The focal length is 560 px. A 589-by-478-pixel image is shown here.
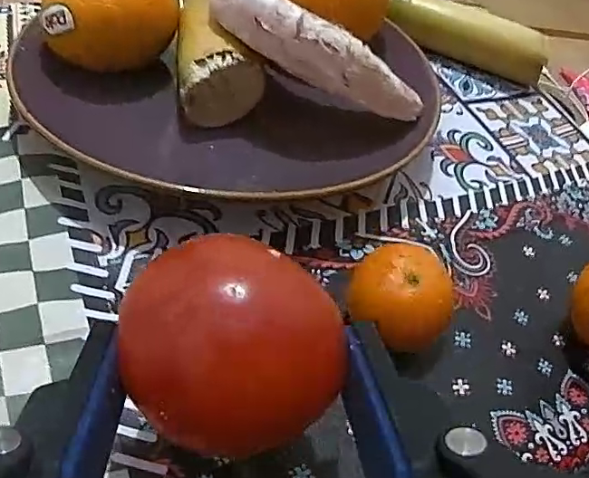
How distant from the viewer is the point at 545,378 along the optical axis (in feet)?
0.598

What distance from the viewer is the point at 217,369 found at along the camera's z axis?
9.8cm

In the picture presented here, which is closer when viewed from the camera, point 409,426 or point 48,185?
point 409,426

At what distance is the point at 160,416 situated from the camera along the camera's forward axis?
102mm

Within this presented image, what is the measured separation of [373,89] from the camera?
0.205m

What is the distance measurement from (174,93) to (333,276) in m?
0.110

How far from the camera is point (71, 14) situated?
0.656 ft

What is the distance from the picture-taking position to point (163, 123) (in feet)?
0.723

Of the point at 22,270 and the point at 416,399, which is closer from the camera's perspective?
the point at 416,399

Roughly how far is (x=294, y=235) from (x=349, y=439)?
0.260ft

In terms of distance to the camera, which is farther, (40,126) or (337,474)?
(40,126)

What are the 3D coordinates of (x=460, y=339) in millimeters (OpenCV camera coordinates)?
(58, 35, 186)

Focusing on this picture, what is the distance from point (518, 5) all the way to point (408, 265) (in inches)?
39.74

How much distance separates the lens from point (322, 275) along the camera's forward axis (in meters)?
0.193

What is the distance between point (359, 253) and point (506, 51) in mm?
184

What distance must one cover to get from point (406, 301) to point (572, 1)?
1262mm

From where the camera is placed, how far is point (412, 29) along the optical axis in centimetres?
31.6

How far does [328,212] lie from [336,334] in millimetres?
108

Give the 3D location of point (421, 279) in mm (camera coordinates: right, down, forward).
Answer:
(38, 12, 163)

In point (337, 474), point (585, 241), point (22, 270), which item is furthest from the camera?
point (585, 241)

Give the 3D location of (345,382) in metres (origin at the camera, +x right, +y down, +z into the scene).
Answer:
(0.011, 0.030, 0.114)

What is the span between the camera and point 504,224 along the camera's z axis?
0.234 meters

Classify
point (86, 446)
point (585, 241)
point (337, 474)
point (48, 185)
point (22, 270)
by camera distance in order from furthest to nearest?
1. point (585, 241)
2. point (48, 185)
3. point (22, 270)
4. point (337, 474)
5. point (86, 446)
